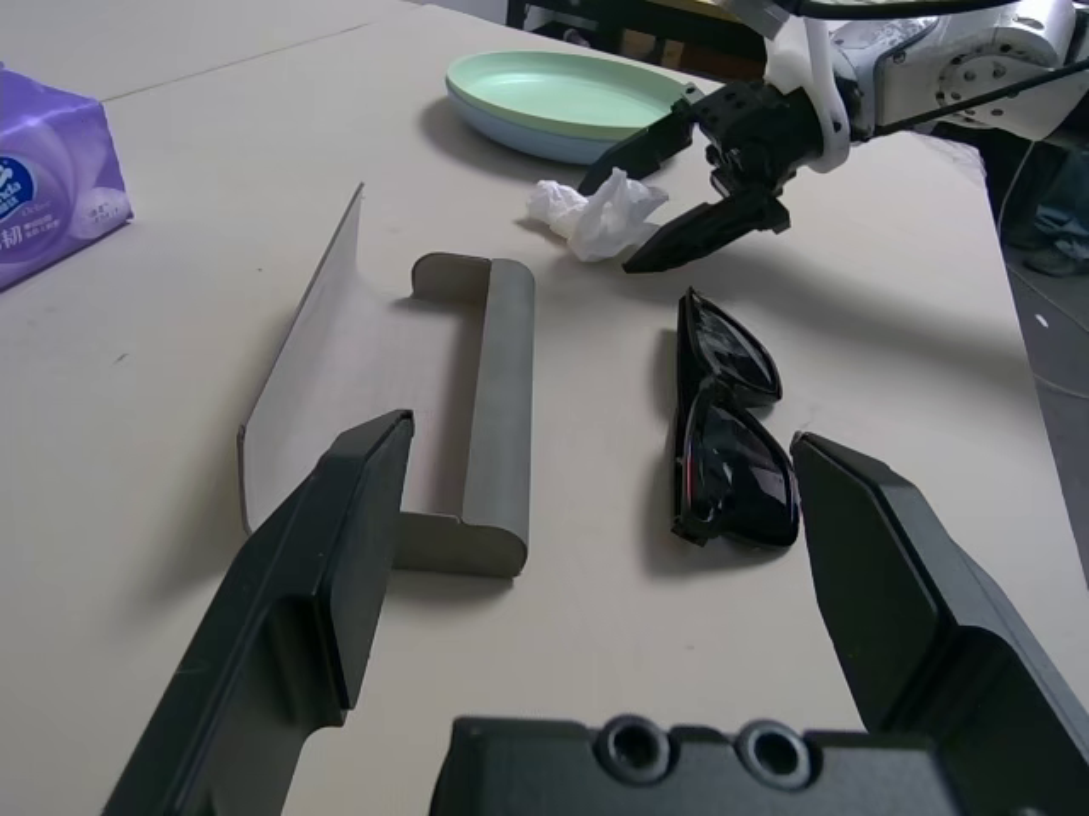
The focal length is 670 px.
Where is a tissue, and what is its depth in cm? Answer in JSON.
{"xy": [599, 225], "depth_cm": 35.9}
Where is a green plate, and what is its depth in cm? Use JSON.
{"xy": [572, 94], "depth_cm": 55.1}
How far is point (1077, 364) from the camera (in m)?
1.593
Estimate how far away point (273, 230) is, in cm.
34.9
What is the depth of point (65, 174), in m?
0.288
